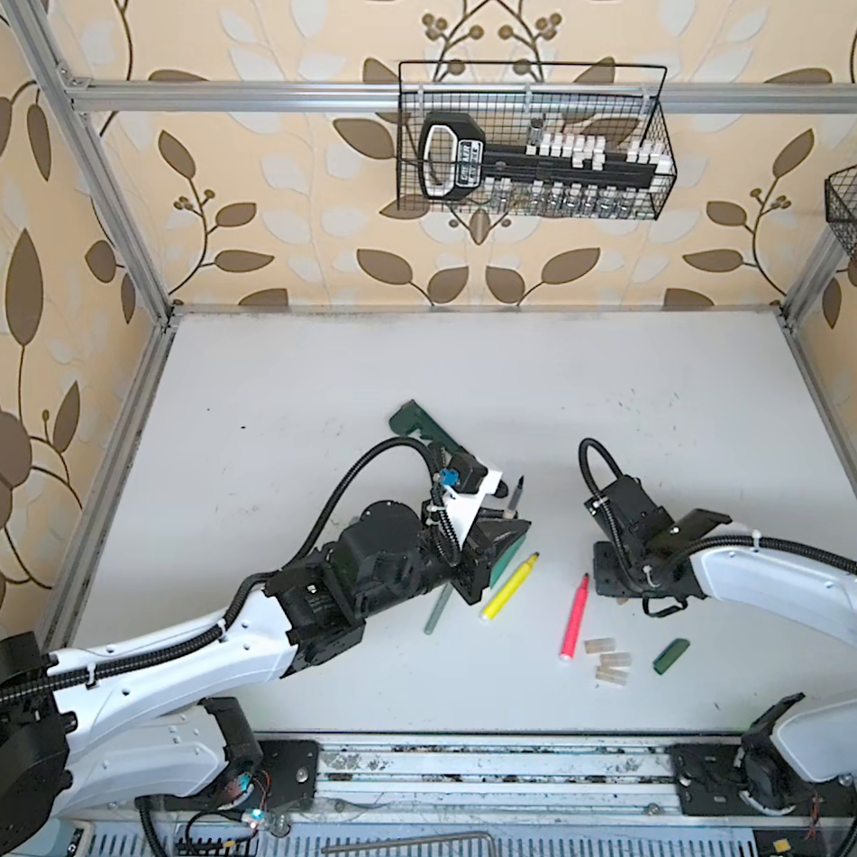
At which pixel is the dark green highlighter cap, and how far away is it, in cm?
(670, 655), 83.4 cm
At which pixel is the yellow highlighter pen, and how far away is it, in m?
(514, 586), 0.892 m
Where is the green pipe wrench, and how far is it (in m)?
(409, 419), 1.053 m
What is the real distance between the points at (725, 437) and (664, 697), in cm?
43.0
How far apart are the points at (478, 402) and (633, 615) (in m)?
0.40
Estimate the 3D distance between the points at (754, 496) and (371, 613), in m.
0.65
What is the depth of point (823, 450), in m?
1.04
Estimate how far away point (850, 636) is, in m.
0.50
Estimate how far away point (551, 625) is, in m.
0.86
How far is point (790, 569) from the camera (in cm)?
54.6
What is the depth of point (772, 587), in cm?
55.4
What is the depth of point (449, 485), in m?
0.63
